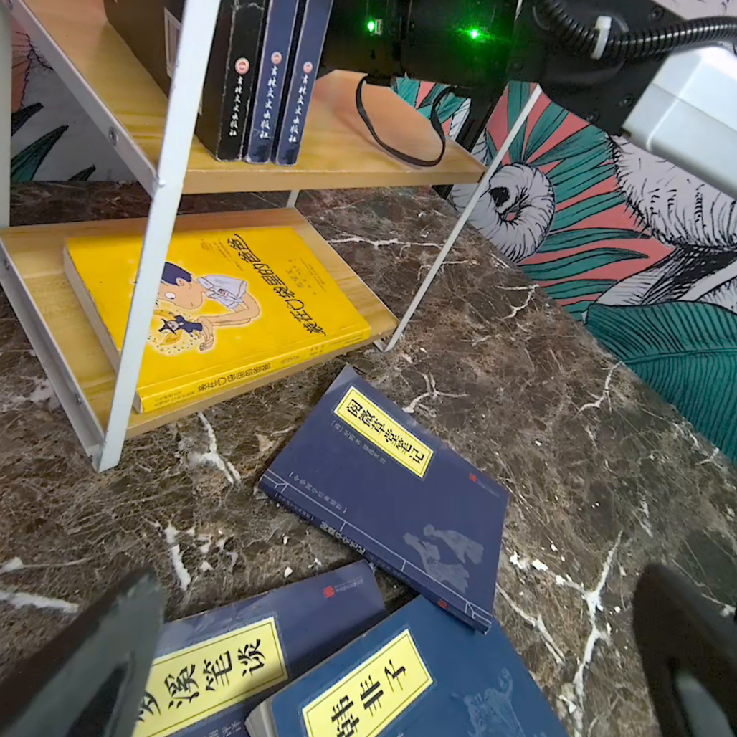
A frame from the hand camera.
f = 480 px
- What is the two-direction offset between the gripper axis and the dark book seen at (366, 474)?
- Left 1.7 centimeters; down 19.3 centimeters
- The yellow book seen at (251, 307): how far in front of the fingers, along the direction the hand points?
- 30.6 centimeters
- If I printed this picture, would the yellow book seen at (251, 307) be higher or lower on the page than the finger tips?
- Higher
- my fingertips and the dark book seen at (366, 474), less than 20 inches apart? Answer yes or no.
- Yes
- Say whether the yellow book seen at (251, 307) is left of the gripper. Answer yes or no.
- Yes
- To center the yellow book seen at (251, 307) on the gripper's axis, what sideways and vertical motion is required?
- Left 11.4 centimeters; down 8.8 centimeters
